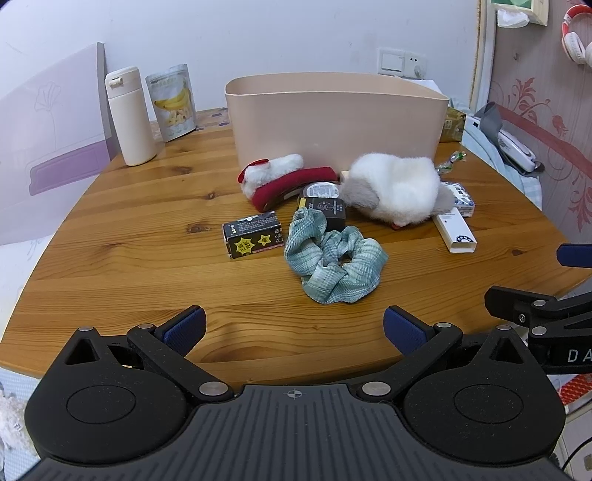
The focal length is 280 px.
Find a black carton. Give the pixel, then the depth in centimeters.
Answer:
[254,240], 23.9 centimeters

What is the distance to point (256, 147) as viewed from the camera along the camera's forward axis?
0.964 feet

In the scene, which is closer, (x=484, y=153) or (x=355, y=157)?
(x=355, y=157)

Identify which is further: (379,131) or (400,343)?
(379,131)

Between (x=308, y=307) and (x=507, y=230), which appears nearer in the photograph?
(x=308, y=307)

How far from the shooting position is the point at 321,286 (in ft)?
0.640

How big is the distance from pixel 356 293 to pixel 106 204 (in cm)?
36.0

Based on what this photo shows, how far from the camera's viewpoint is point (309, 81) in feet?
1.363

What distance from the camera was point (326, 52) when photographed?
62.7 centimetres

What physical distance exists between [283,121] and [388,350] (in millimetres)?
238

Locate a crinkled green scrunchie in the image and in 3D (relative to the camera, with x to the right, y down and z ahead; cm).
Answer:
(333, 265), at (2.9, 1.7, 20.0)

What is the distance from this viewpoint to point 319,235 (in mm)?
208

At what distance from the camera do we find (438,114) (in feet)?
0.934

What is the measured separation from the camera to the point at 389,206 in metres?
0.243

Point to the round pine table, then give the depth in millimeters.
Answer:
(111,237), 274 millimeters

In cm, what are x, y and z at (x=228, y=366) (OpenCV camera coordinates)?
(-4.4, 8.2, 16.7)

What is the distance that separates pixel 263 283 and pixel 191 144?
37.4cm

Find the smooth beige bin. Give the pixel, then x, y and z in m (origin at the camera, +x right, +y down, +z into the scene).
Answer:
(335, 118), at (0.044, -0.133, 0.275)

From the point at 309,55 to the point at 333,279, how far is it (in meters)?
0.689

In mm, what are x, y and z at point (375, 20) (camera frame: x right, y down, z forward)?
(228, -626, 566)

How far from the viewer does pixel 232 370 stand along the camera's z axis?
164 millimetres
